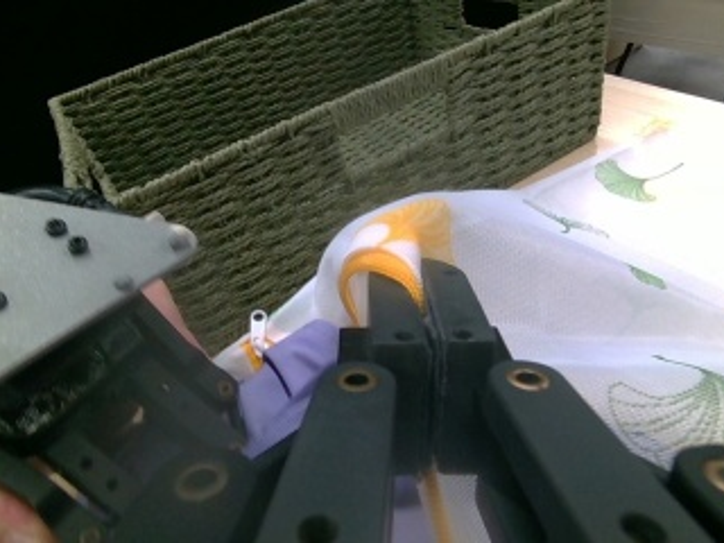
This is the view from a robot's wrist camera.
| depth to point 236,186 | 0.28 m |
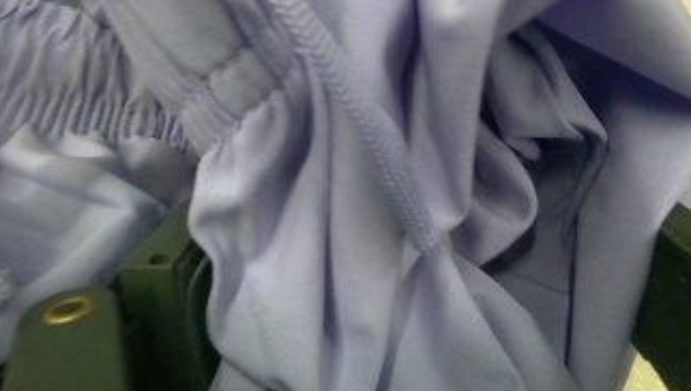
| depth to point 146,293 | 0.07 m |
